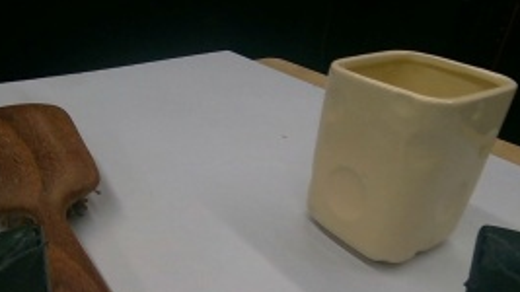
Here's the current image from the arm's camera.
I'm curious how wide the cup is. -> 9.8 centimeters
So which is further, the cup or the hairbrush? -> the hairbrush
